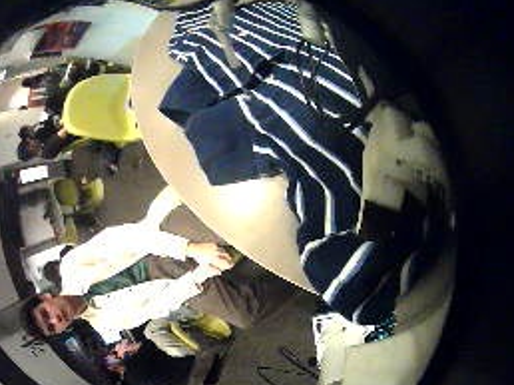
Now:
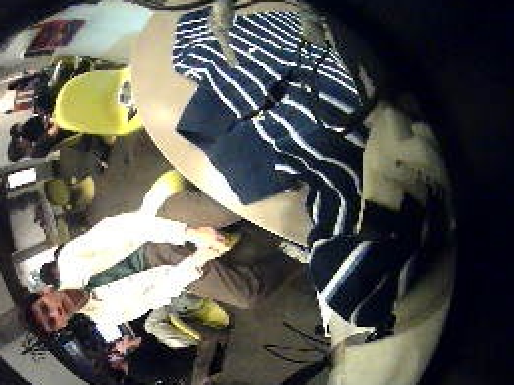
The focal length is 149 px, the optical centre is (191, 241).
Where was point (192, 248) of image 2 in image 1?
[193, 263]
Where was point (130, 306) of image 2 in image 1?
[129, 315]
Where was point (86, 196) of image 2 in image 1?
[95, 198]
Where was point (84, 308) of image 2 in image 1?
[84, 314]
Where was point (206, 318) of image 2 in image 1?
[207, 327]
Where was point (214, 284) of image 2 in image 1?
[213, 300]
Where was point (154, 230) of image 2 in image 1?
[155, 243]
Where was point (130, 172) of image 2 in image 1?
[139, 177]
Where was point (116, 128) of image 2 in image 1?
[124, 134]
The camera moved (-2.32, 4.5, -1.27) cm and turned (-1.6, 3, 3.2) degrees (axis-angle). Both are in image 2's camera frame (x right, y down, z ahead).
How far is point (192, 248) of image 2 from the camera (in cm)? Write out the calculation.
Match in image 1: (193, 263)
Lens distortion: small
Corrected for the turn = (193, 263) rotated by (1.6, -3, -3.2) degrees = (186, 259)
Shift in y = 259 - 248 = 11 px
Pixels from centre = 259 - 241 = 18 px
Depth = (focal length * move down - pixels from centre * move ahead) / shift = (149 * 4.5 - 18 * (-1.27)) / 11 = (670.5 - (-22.86)) / 11 = 693.36 / 11 = 63.0 cm
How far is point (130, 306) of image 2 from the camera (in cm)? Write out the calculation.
Match in image 1: (129, 315)
Lens distortion: too large to triangulate
Depth ≈ 61.9 cm
